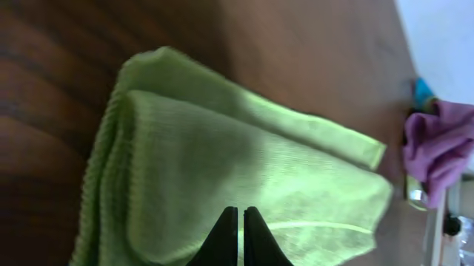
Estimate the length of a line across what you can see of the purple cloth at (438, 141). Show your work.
Physical size ≈ 21.0 cm
Opposite edges: (438, 100), (438, 203)
Size in the image = 203 - 100 = 103 px
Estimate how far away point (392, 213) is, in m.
0.434
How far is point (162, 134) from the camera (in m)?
0.094
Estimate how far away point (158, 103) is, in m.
0.093
